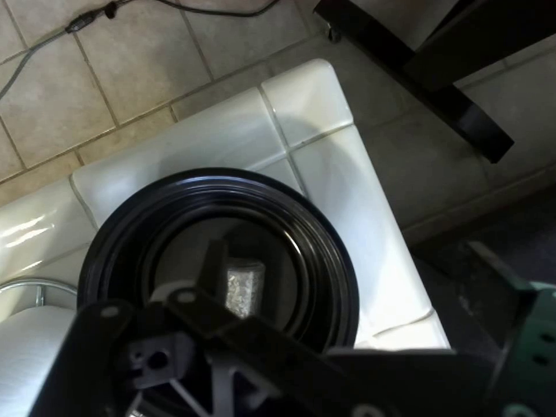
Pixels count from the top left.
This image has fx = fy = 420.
Q: Could you work out the distance between the spot at column 264, row 40 and the spice bottle at column 244, row 289? Roughly is fine.
A: 41 in
Q: Say the depth of the spice bottle at column 244, row 289. Roughly is fine.
A: 11 in
Q: What's the depth to the spot at column 112, row 339? Roughly is fine.
A: 4 in
Q: I need the actual distance from the spot at column 472, row 163 to the spot at column 542, row 61, not the on-screen one. Roughly is fine.
A: 13 in
Q: Give an estimate of the distance between the spot at column 189, row 69 and the spot at column 112, row 339. Roughly is fine.
A: 47 in
